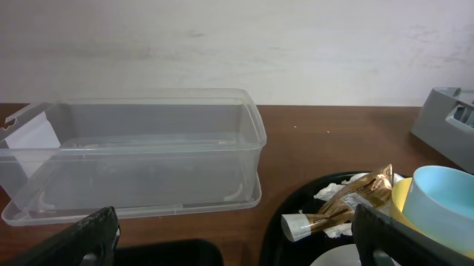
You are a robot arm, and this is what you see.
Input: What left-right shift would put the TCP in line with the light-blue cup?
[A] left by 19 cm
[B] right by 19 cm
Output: [B]
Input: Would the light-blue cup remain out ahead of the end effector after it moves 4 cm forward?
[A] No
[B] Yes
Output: [B]
